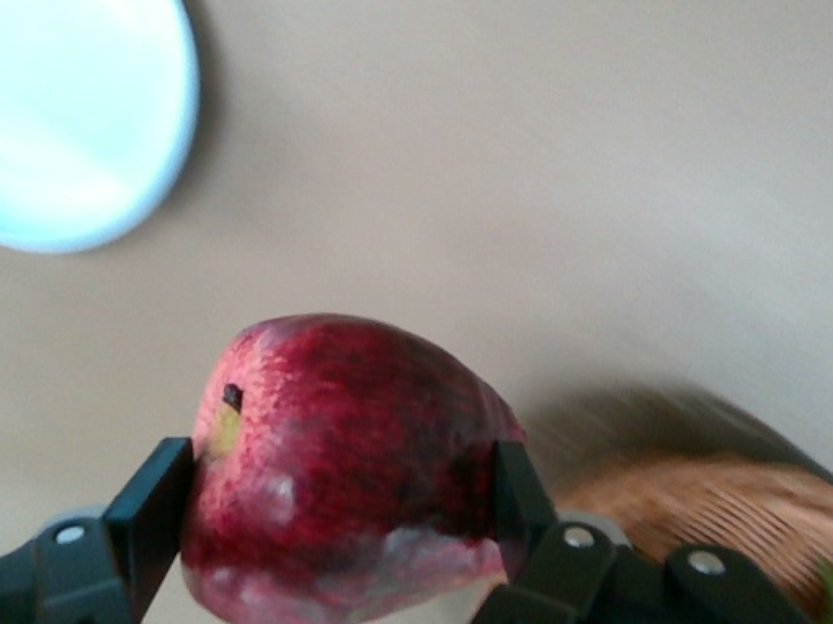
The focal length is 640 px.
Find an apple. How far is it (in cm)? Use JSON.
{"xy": [338, 510], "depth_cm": 12.5}
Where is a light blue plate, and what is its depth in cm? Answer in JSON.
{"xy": [26, 75], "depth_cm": 35.6}
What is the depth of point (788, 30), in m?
0.31
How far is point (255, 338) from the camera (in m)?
0.15
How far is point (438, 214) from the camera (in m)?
0.35
